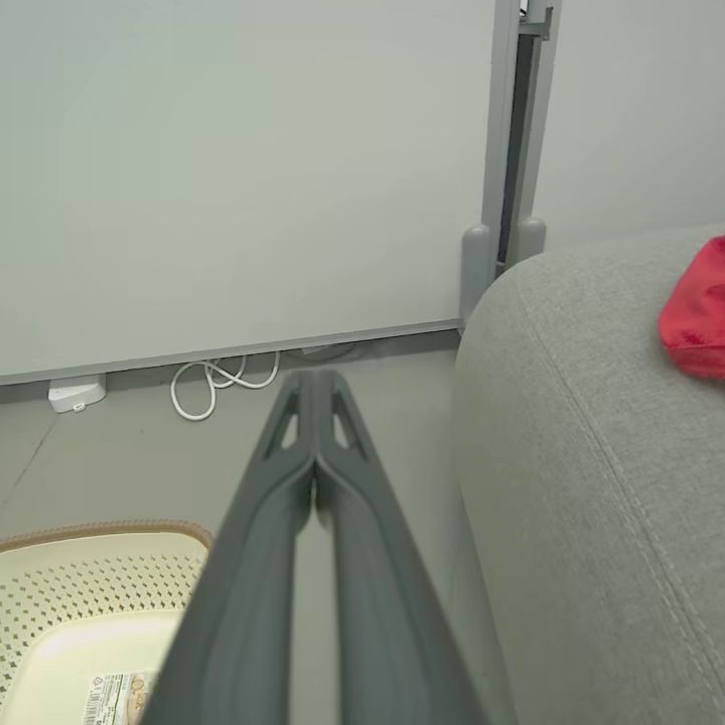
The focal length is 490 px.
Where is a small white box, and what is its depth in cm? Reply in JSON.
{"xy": [77, 391], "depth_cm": 88.4}
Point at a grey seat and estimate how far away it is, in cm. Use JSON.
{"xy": [721, 532], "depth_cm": 21.4}
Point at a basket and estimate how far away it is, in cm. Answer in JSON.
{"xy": [54, 612], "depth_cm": 54.8}
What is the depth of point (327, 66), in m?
0.582
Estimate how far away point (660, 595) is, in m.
0.214
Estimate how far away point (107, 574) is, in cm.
52.6
